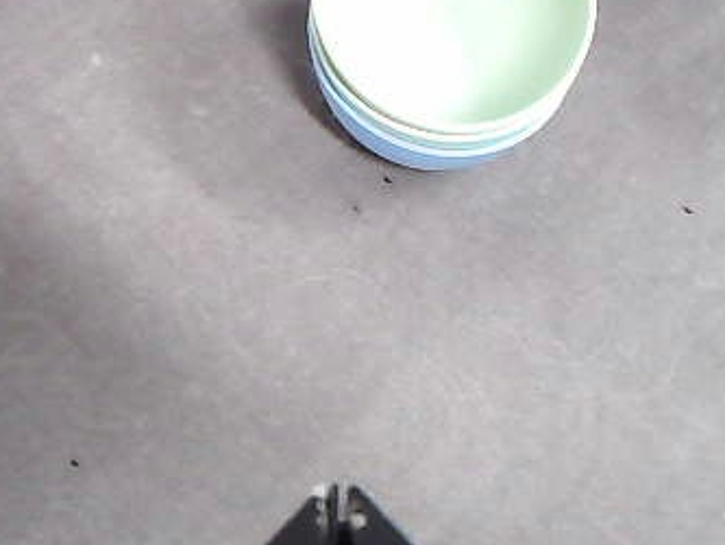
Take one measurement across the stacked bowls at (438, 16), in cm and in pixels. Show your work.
True span ≈ 14.0 cm
Opposite edges: (308, 16), (595, 16)
Span in the image = 595 − 308 = 287 px
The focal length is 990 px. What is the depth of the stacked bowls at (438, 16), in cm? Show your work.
Distance = focal length × true span ÷ span in the image = 990 × 14.0 ÷ 287 = 48.3 cm
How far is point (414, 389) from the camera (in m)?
0.491
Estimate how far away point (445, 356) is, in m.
0.499
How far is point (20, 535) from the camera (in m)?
0.450
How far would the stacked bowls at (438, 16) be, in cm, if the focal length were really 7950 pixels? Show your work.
Distance = focal length × true span ÷ span in the image = 7950 × 14.0 ÷ 287 = 387.8 cm
